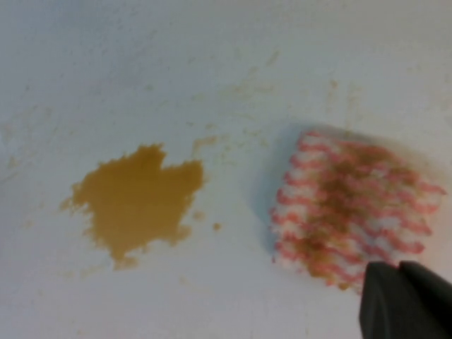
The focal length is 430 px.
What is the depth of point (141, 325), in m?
0.368
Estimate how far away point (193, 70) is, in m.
0.433
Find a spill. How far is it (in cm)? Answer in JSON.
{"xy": [135, 200], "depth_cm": 40.6}
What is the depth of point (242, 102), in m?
0.402
